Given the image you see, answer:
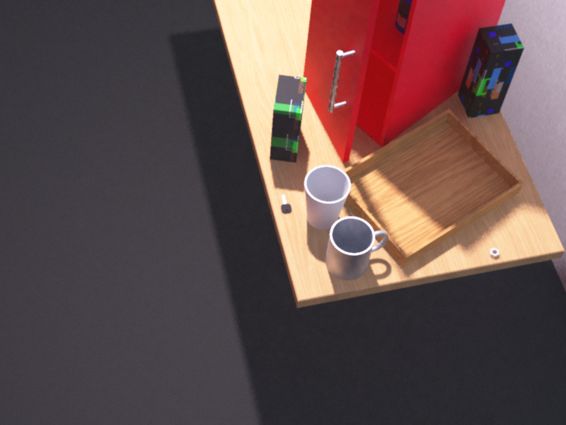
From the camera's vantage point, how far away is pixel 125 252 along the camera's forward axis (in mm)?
2687

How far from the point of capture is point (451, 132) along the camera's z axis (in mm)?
2043

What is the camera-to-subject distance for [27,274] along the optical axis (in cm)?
263.3

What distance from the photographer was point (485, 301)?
104.98 inches

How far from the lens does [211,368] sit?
8.242 feet

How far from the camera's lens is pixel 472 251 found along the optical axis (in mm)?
1889

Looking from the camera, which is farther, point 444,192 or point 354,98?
point 444,192

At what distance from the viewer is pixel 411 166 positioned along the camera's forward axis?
1.99m

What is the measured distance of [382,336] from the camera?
8.500 ft

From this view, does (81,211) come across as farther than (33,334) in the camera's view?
Yes

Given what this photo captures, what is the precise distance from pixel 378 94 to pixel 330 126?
16.0 cm

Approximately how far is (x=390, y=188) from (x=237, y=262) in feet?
2.73

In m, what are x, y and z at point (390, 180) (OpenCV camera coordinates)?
(0.221, -0.064, 1.966)

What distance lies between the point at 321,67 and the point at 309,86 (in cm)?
11.2

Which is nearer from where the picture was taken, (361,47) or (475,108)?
(361,47)

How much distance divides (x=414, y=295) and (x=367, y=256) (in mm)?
913

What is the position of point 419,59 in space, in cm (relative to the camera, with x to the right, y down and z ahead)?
(26.2, -29.3, 184.0)
